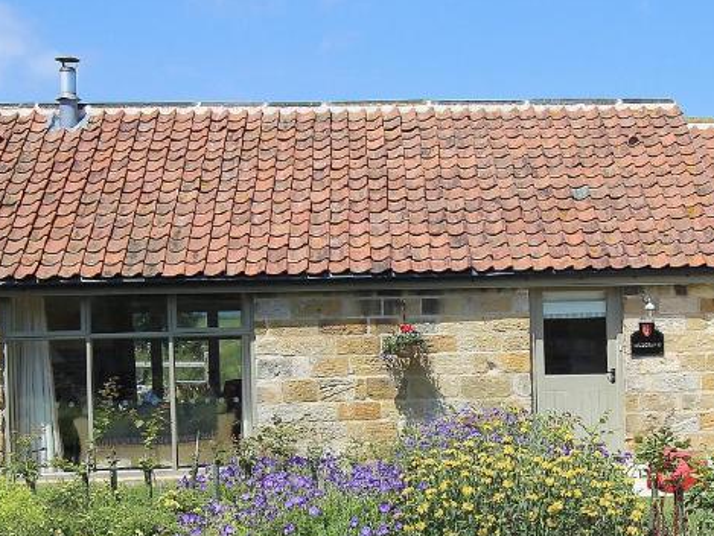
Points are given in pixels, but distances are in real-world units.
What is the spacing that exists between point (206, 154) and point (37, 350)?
3.89m

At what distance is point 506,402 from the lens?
46.9ft

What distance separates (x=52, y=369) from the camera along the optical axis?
1486 cm

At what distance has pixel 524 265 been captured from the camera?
14302mm

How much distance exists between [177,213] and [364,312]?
2.94m

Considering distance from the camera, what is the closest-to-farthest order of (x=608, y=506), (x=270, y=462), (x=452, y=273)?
(x=608, y=506)
(x=270, y=462)
(x=452, y=273)

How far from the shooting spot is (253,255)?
14.6 meters

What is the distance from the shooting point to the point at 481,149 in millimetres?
17154

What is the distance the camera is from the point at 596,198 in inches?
624

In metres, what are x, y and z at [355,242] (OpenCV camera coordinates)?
(-0.01, -0.31, 14.86)

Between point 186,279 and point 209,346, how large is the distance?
93 centimetres

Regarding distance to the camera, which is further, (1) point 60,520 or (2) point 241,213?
(2) point 241,213

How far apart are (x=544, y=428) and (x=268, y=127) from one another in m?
9.36

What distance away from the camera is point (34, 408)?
48.7ft

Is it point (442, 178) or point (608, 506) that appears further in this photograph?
point (442, 178)

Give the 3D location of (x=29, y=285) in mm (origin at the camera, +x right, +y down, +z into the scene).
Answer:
(-3841, 223, 14409)

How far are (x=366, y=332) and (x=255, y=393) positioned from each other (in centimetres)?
153

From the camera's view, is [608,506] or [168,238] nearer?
[608,506]

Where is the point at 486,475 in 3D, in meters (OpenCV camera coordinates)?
(0.98, 1.58, 8.87)

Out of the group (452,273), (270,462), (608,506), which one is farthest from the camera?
(452,273)

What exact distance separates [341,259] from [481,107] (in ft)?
16.4

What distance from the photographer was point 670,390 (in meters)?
14.4

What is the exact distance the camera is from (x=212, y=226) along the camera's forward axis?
1530 centimetres
